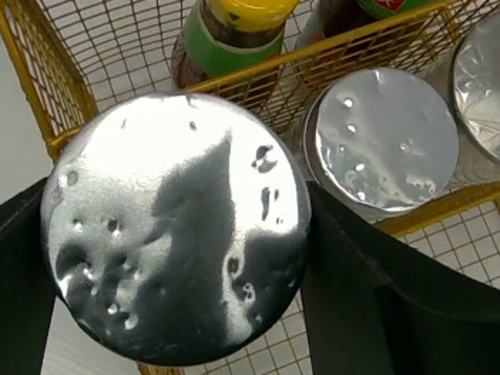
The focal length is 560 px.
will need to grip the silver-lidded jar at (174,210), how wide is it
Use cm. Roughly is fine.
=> 5
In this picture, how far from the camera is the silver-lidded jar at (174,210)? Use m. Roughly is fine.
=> 0.11
